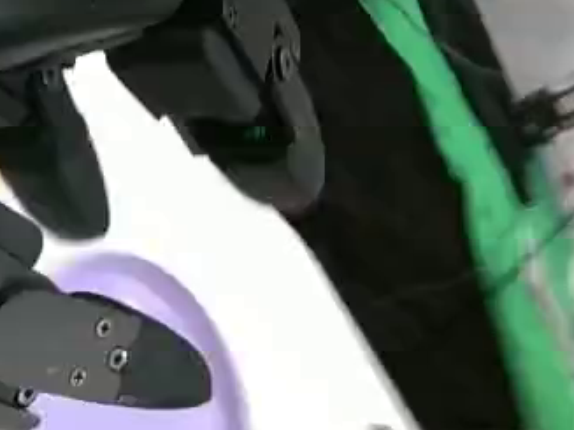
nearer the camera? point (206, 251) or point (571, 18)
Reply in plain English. That would be point (206, 251).
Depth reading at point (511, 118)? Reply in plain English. 1.376 meters, roughly.
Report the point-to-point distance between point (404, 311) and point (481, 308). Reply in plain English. I get 0.107 meters.
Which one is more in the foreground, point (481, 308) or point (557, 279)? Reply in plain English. That's point (481, 308).
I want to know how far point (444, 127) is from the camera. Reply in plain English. 0.950 meters from the camera.
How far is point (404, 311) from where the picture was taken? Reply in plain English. That's 1.055 meters.
